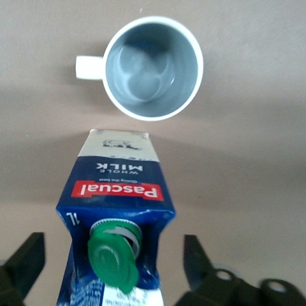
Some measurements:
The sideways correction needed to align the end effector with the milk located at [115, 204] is 2 mm to the right.
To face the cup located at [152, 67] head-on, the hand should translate 37 mm to the right and 155 mm up.
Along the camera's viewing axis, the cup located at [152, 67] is 293 mm out.
